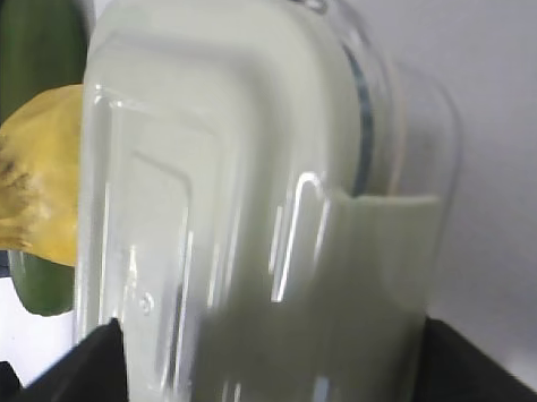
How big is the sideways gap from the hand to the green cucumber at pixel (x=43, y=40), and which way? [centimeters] Left: 10.3 cm
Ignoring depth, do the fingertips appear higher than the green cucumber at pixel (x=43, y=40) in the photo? No
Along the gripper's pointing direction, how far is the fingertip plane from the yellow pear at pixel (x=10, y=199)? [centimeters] 9.3 cm
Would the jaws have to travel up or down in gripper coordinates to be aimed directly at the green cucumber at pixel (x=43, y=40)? Up
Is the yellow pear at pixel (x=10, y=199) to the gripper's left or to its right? Left
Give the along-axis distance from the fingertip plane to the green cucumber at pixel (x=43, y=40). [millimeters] 189 mm
